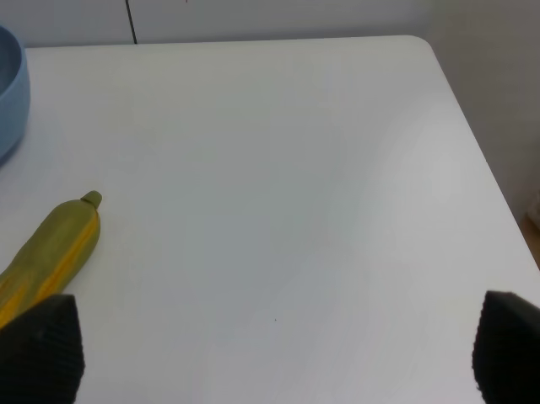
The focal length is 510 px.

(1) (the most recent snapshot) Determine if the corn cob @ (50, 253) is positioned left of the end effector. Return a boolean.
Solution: True
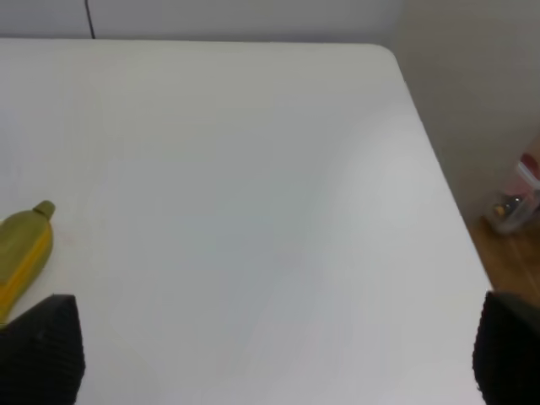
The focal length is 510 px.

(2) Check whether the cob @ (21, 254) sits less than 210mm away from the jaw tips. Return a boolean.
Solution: False
